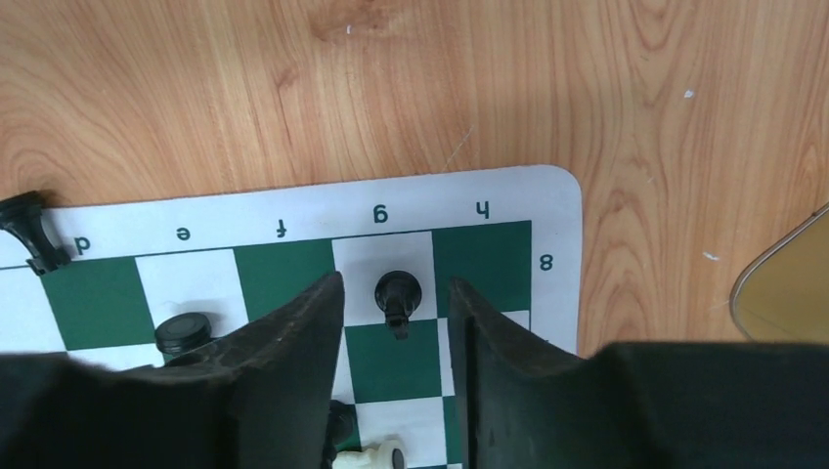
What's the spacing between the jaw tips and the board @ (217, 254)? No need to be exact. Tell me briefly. Distance from the fingertips to the board: 67 millimetres.
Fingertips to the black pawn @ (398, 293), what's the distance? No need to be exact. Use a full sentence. From the fingertips, the distance to the black pawn @ (398, 293) comes to 6 millimetres.
